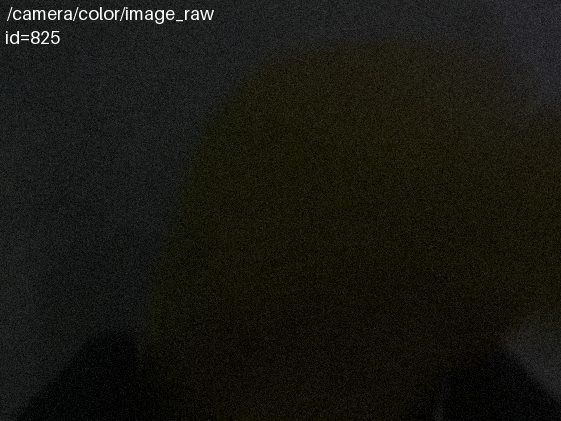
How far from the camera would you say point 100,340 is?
117 mm

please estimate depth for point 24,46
156 mm

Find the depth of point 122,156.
170 mm

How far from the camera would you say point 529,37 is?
256 mm

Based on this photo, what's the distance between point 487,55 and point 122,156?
119 mm

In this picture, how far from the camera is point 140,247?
177 mm

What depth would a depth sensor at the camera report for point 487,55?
244 mm

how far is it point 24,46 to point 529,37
155 mm

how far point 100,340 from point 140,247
60 mm

